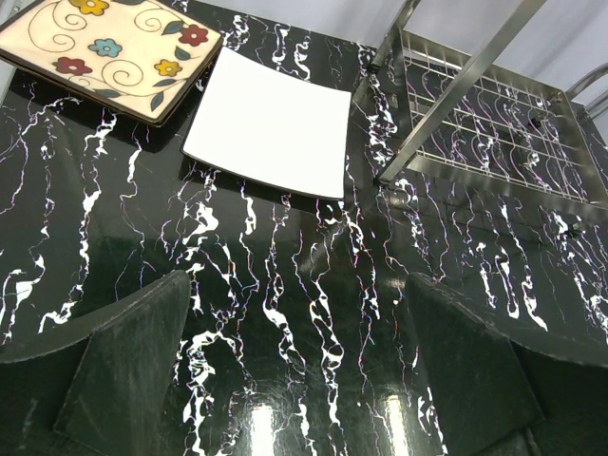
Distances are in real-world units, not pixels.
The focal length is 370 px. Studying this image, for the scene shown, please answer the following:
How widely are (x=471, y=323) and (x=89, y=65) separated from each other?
0.53 meters

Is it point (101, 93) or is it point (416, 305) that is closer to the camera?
point (416, 305)

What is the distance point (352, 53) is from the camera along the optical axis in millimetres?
682

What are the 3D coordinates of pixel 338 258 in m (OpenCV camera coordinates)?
(0.042, 0.035, 0.472)

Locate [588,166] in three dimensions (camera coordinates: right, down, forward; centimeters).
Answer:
(50.3, -11.5, 65.0)

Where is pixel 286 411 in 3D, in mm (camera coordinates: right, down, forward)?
(-19, 181, 371)

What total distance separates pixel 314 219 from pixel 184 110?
231 millimetres

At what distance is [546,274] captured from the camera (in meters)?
0.58

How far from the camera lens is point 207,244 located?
1.393ft

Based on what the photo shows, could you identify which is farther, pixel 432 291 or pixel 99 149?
pixel 99 149

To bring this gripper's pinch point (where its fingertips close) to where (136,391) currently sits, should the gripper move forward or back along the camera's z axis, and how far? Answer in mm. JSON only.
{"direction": "back", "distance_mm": 50}

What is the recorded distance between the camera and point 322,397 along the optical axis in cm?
38.8

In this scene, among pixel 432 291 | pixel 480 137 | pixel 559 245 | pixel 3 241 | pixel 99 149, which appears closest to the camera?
pixel 432 291

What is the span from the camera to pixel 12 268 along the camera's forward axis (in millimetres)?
351

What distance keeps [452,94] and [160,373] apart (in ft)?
1.36

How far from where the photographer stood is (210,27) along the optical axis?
0.59m

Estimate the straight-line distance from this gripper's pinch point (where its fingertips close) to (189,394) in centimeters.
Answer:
26.6

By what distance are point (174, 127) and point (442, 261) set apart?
1.339ft

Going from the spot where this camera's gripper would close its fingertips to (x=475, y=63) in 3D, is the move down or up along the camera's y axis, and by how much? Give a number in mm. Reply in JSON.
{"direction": "up", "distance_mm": 193}

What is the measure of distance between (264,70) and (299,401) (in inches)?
17.75

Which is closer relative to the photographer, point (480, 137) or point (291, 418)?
point (291, 418)

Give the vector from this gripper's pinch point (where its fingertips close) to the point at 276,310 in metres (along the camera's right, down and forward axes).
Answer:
(-0.030, 0.069, 0.266)

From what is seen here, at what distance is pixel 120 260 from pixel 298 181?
0.23 metres

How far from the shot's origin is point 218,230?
43.7 centimetres

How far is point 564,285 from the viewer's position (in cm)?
58.1

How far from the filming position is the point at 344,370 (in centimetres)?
40.8

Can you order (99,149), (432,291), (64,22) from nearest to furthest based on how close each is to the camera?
(432,291) < (99,149) < (64,22)
